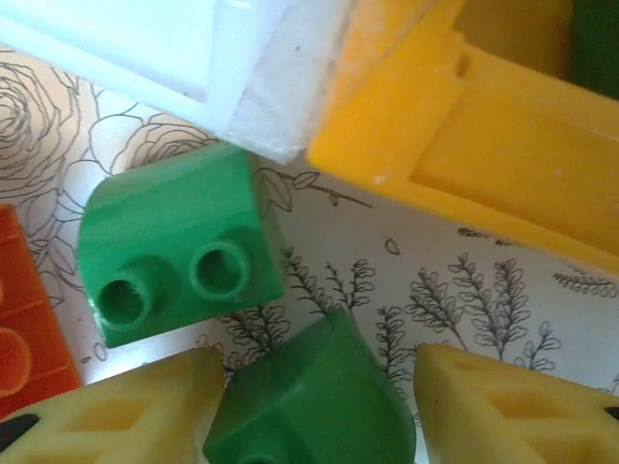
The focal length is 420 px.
Operator: What left/right and up/down correction puts the orange-yellow bin at column 472, row 110 dead ahead of the jaws? In inches, please.
Robot: 0.7 inches right, then 2.4 inches up.
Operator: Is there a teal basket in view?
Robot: No.
